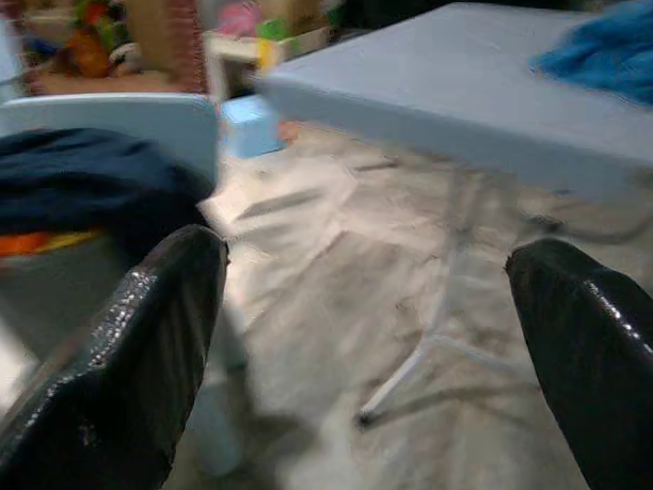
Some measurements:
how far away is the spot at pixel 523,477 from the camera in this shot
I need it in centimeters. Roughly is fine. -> 85 cm
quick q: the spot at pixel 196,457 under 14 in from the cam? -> No
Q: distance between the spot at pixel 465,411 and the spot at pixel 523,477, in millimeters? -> 157 mm
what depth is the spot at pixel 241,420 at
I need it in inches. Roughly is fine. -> 37 in
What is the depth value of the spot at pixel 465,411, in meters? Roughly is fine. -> 0.96 m
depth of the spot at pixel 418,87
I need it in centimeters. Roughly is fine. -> 45 cm
